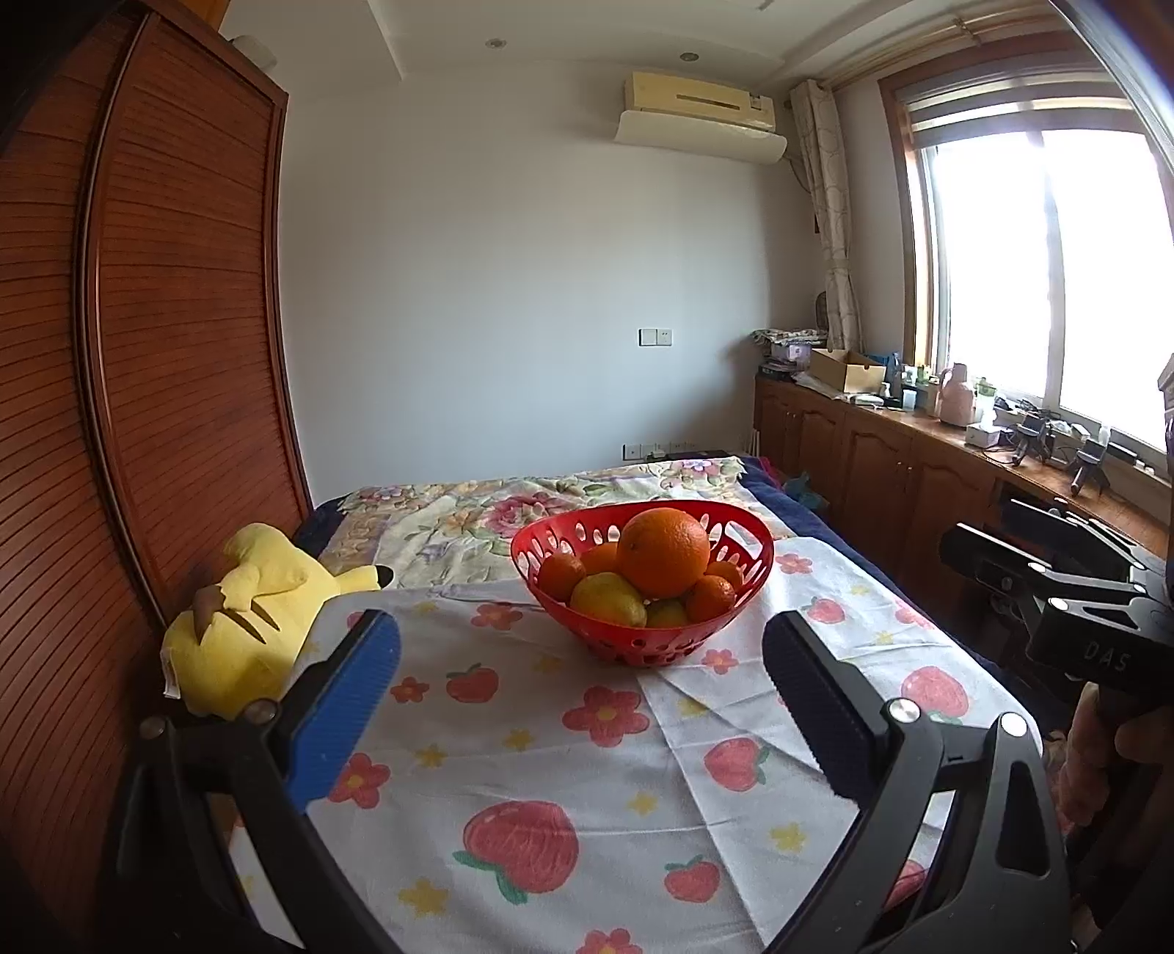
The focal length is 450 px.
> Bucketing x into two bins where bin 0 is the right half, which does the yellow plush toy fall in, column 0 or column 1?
column 1
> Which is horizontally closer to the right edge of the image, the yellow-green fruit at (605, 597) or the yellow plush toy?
the yellow-green fruit
